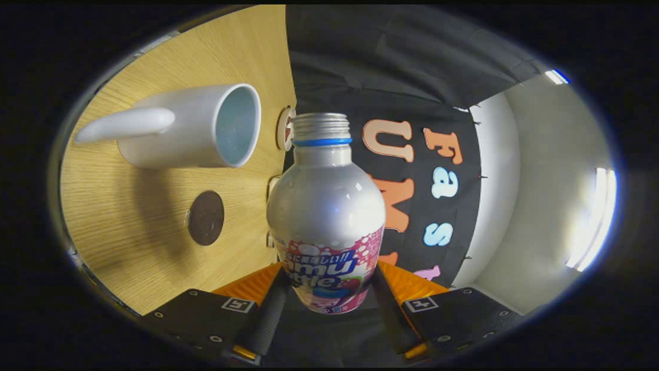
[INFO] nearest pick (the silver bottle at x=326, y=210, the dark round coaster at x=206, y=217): The silver bottle.
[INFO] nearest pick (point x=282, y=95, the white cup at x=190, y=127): The white cup at x=190, y=127.
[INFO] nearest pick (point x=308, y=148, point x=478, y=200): Point x=308, y=148.
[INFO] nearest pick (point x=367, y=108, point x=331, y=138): Point x=331, y=138.
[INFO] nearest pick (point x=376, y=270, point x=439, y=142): Point x=376, y=270.
